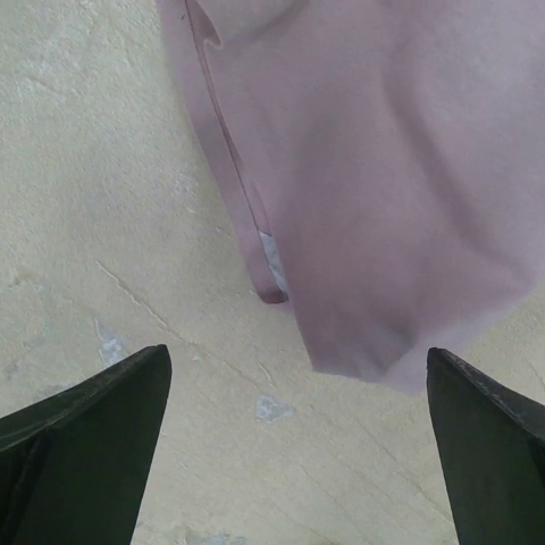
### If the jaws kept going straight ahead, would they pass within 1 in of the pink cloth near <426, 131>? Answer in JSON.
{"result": false}

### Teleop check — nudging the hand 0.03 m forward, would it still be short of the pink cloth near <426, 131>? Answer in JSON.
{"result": true}

